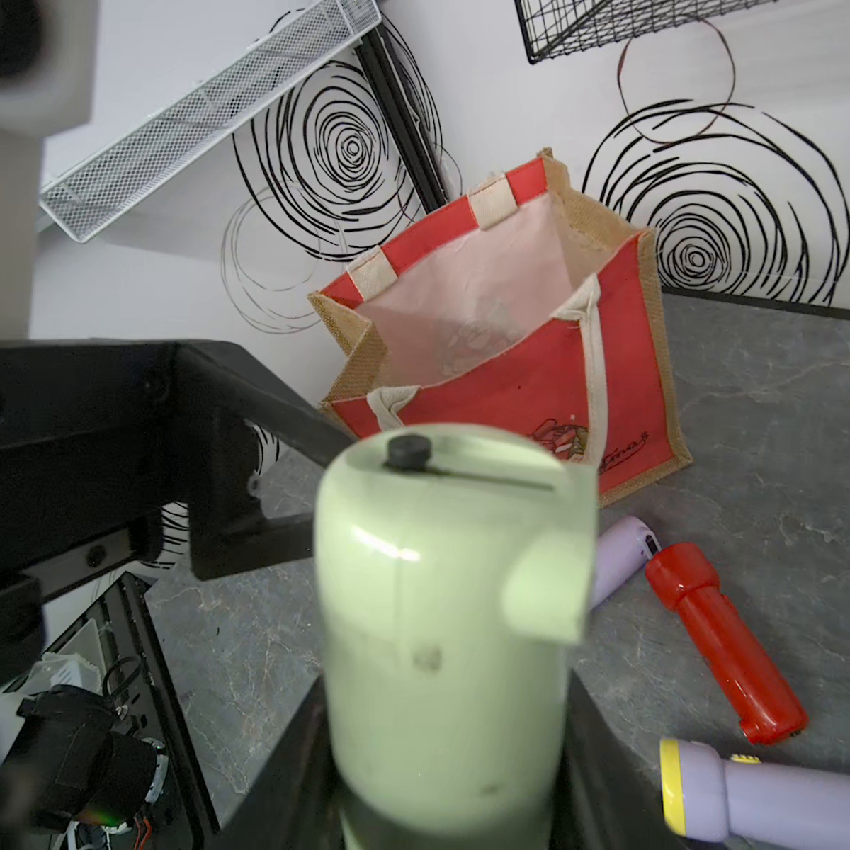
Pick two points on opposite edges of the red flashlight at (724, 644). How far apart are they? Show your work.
Actual size ≈ 3.3 cm
Edge pixels: (704, 657), (748, 630)
Apparent size = sqrt((748 - 704)^2 + (657 - 630)^2) = 52 px
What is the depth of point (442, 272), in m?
0.478
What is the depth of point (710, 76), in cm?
46.4
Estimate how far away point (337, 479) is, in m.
0.061
